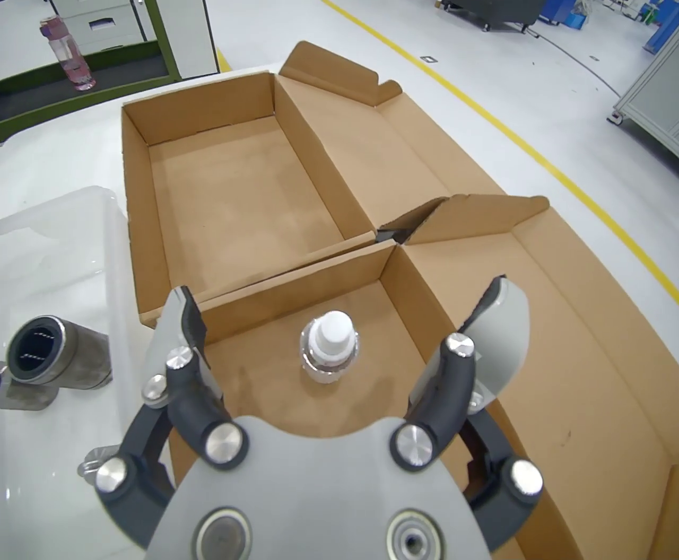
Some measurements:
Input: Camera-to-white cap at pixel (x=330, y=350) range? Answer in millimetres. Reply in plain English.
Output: Along the camera's viewing axis, the white cap at pixel (x=330, y=350) is 135 mm out.
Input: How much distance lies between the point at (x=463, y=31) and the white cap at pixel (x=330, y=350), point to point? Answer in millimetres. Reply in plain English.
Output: The Euclidean distance from the point at (x=463, y=31) to the white cap at pixel (x=330, y=350) measures 3757 mm.
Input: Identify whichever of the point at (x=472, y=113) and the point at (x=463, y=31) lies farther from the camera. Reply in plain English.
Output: When the point at (x=472, y=113) and the point at (x=463, y=31) are compared by camera distance, the farther is the point at (x=463, y=31).
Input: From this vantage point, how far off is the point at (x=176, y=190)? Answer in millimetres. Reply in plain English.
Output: The point at (x=176, y=190) is at a depth of 338 mm.
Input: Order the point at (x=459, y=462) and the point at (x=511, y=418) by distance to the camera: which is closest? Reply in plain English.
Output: Comparing the point at (x=459, y=462) and the point at (x=511, y=418), the smaller distance from the camera belongs to the point at (x=511, y=418).
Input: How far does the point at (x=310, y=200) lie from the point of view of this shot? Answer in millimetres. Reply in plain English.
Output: Along the camera's viewing axis, the point at (x=310, y=200) is 340 mm out.
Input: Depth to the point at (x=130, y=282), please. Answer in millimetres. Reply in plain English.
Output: Judging by eye, the point at (x=130, y=282) is 199 mm from the camera.
